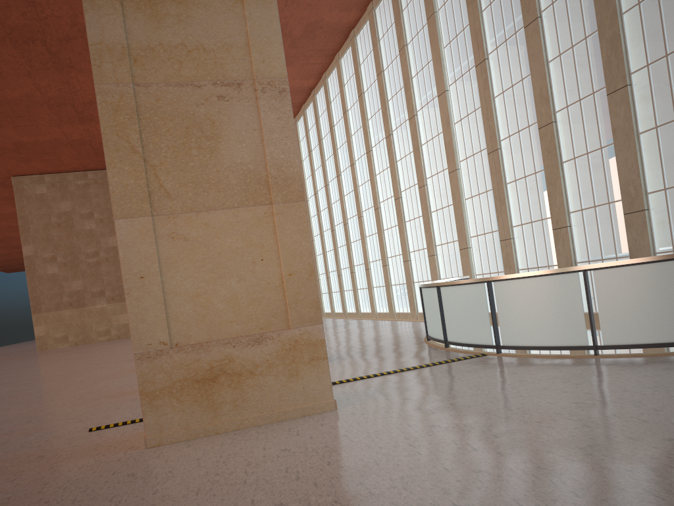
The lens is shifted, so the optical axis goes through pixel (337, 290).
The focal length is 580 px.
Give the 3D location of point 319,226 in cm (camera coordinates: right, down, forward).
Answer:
(-145, -534, 4844)

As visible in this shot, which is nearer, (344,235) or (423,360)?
(423,360)

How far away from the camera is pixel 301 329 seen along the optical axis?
9.62m

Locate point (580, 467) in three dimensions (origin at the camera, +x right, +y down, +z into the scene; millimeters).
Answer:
(2304, 1668, 5517)

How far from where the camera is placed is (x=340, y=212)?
4289cm

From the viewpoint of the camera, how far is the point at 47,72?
35144 mm

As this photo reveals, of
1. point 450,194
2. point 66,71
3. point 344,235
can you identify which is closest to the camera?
point 450,194

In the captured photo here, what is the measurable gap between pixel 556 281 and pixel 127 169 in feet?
27.0

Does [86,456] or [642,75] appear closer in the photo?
[86,456]

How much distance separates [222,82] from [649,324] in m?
8.56

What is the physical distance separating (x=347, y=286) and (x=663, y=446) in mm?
38325

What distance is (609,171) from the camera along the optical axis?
1745 cm

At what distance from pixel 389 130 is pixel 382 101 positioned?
1.84m

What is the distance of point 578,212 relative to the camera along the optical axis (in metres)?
19.0

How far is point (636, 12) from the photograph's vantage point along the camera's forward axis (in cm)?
1577

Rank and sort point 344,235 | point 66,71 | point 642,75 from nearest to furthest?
point 642,75 < point 66,71 < point 344,235

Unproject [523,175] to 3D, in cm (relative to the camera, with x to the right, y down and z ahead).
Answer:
(688, -426, 2148)

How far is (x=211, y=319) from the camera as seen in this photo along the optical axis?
9.25 m

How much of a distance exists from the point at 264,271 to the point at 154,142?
263 centimetres

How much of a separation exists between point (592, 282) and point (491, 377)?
10.0 meters

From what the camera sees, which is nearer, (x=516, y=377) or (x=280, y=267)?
(x=280, y=267)

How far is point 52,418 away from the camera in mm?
13175

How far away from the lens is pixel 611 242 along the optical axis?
17.8 m
